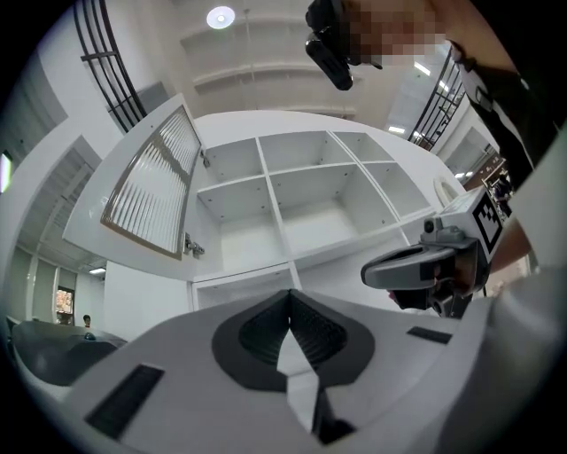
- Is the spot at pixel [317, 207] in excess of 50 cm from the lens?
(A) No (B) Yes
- B
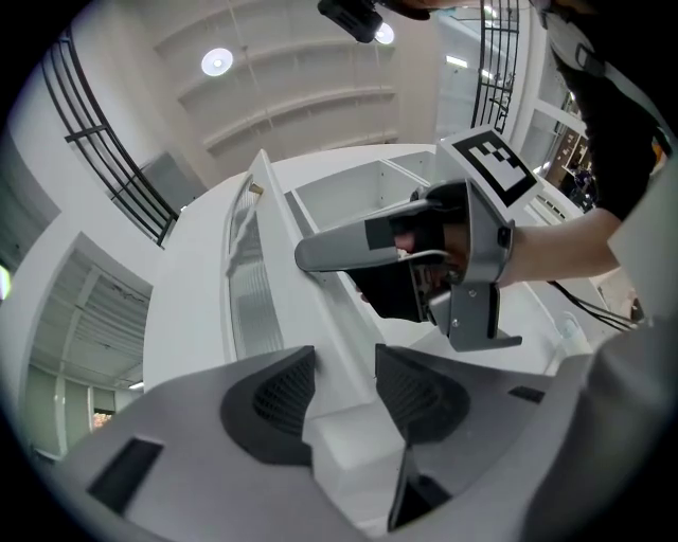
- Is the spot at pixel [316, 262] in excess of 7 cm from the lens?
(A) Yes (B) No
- A
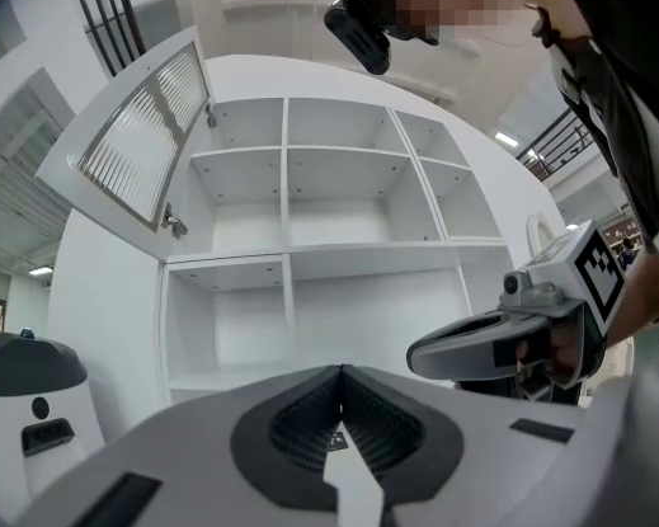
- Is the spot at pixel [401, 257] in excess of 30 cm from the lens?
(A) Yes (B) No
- A
